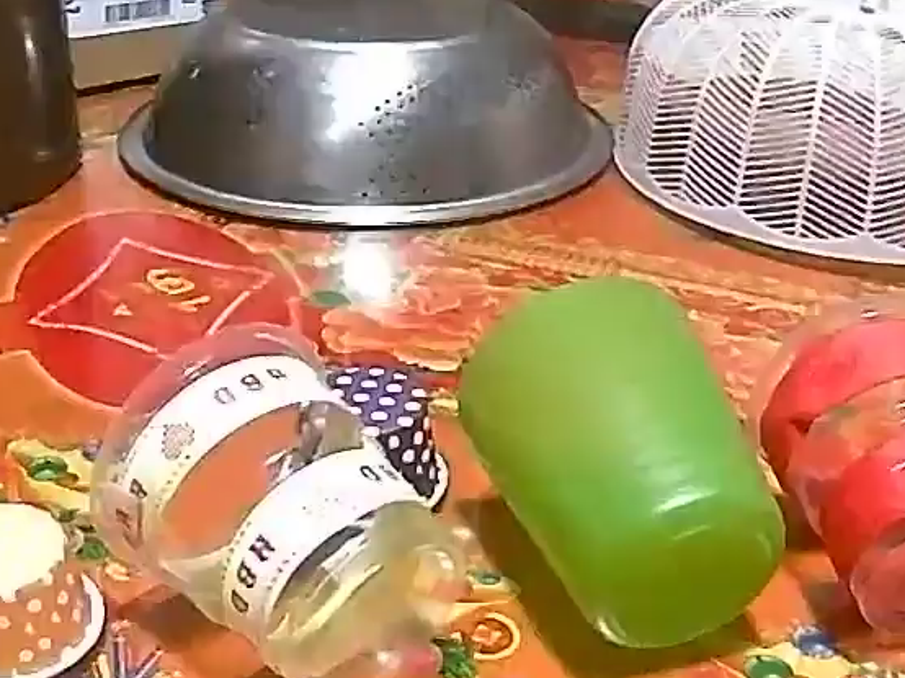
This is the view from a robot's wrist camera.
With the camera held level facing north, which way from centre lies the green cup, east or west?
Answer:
East
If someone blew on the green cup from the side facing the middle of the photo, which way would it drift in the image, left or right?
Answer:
Right
